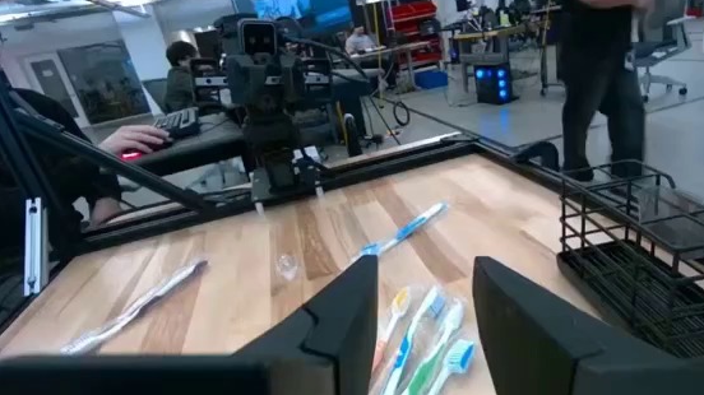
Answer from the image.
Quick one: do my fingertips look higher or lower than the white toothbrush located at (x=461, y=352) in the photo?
Higher
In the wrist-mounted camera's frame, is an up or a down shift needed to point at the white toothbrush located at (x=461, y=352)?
Down
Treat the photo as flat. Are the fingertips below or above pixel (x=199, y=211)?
Below
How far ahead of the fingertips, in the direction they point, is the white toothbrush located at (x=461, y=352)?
16.8 cm
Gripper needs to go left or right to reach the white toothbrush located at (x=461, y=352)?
Right
